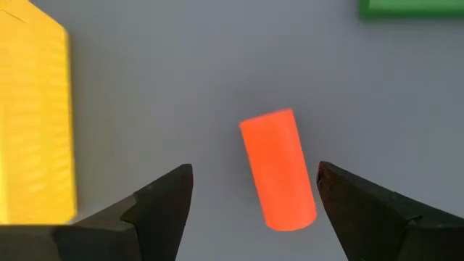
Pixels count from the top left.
Question: fingers to the yellow tray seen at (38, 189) how far
Answer: 0.124 m

